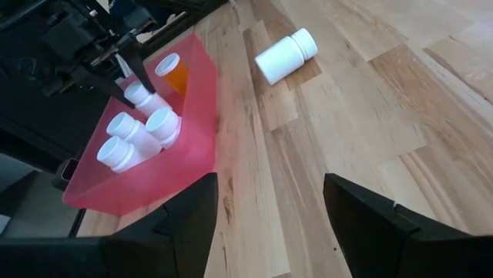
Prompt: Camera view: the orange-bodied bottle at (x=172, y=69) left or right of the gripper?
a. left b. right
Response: a

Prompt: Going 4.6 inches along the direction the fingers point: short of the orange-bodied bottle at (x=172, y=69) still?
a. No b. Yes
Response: b

